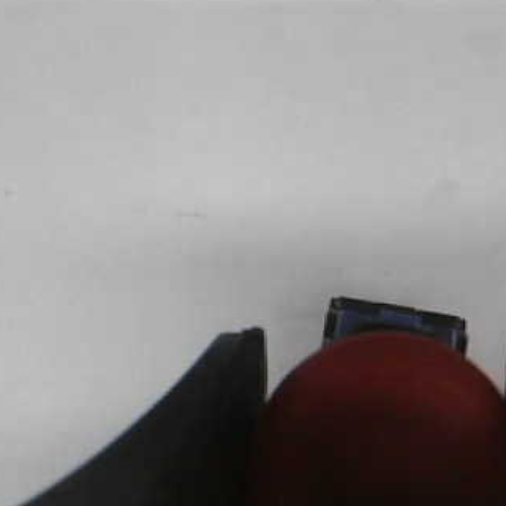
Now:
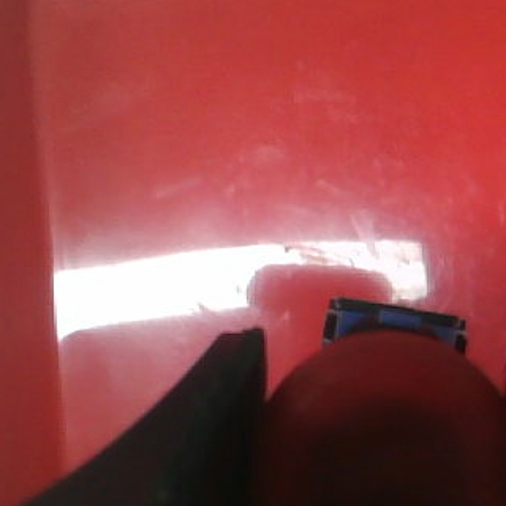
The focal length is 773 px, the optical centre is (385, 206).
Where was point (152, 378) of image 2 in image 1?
out of view
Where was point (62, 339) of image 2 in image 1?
out of view
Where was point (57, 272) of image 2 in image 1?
out of view
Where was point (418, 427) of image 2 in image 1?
moved
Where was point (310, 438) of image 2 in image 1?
moved
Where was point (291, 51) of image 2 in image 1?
out of view
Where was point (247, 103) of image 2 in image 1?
out of view
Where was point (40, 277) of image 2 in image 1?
out of view
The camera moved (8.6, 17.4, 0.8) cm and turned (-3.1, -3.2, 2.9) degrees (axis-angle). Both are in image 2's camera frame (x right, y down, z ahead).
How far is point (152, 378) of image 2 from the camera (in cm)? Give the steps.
Match in image 1: out of view, so can't triangulate
Depth by eye ≈ 21.2 cm
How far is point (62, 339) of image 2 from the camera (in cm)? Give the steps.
Match in image 1: out of view, so can't triangulate
Depth by eye ≈ 21.1 cm
